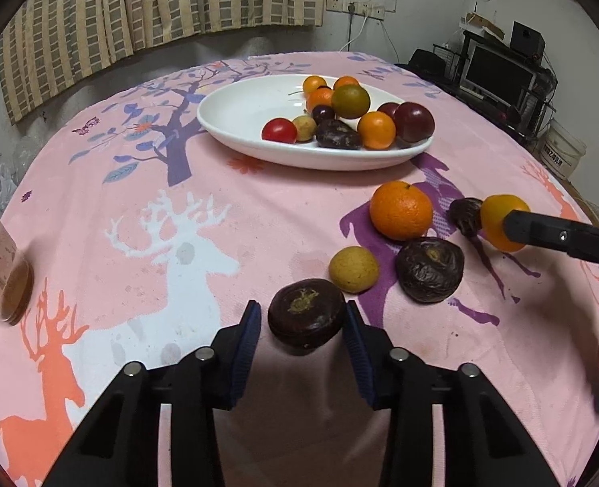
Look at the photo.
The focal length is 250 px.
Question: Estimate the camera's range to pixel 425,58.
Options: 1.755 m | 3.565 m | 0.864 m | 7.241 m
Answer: 0.864 m

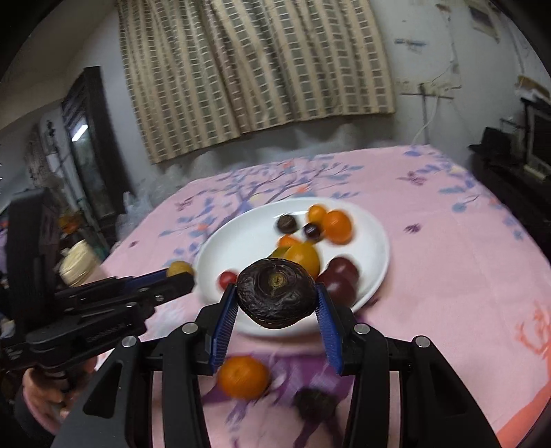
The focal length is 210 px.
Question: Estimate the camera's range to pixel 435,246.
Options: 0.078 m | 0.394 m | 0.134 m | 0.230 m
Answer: 0.230 m

